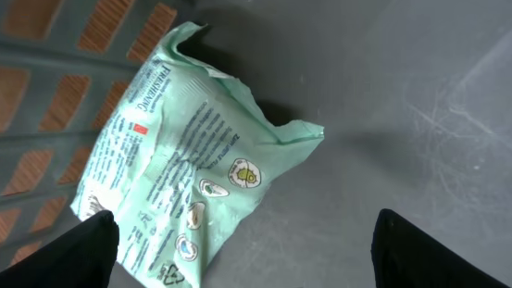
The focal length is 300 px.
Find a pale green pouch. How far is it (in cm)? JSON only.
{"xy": [190, 156], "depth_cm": 11.5}
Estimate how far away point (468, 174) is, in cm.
11.1
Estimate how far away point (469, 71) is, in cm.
10.7
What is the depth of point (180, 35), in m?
0.121
